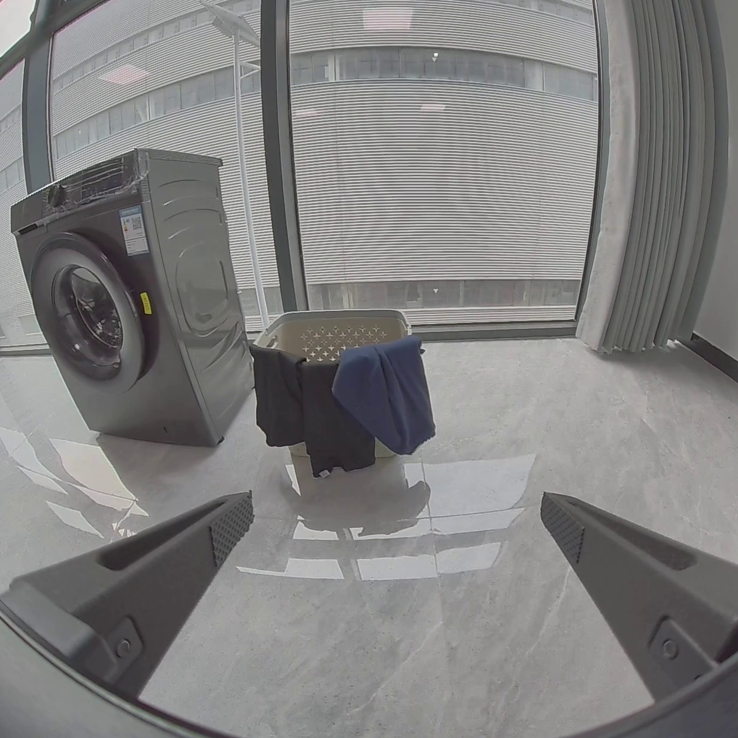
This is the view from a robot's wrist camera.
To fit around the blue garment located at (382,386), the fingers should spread 19.8cm.
